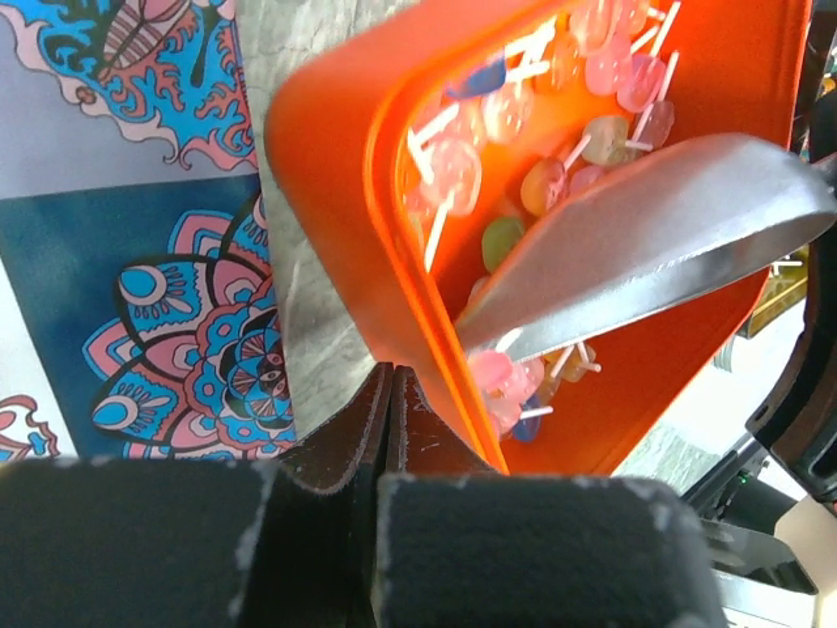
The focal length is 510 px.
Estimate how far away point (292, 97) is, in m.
0.13
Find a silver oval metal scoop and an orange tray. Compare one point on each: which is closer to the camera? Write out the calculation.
Silver oval metal scoop: pixel (699, 215), depth ≈ 13.5 cm
Orange tray: pixel (341, 114), depth ≈ 10.4 cm
Compare the depths: 10.4 < 13.5
Closer to the camera: orange tray
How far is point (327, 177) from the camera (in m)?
0.11
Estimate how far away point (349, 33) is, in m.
0.14
